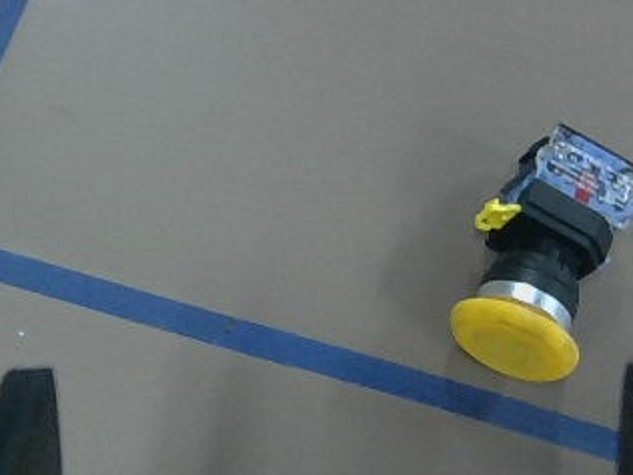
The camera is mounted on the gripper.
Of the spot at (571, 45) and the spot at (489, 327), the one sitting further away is the spot at (571, 45).
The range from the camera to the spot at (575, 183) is 30 centimeters.
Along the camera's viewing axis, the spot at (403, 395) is 29 centimeters out.
